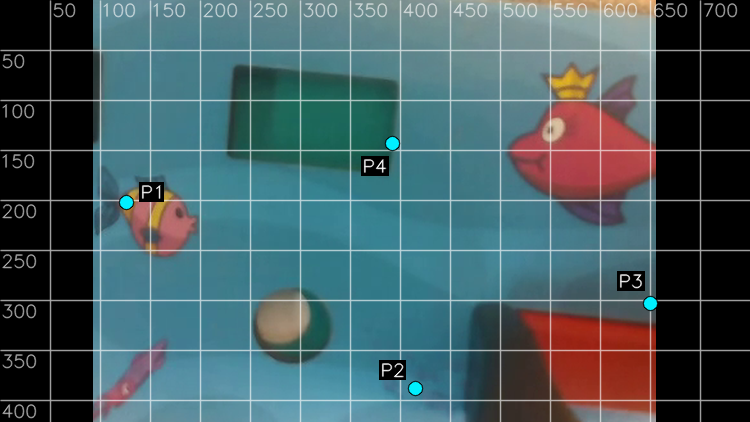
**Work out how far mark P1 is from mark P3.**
about 84 millimeters

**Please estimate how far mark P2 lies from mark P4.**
about 41 millimeters

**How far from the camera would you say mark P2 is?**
about 128 millimeters

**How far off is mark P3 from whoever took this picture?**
about 125 millimeters

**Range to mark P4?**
about 120 millimeters

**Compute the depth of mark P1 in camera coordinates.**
about 121 millimeters

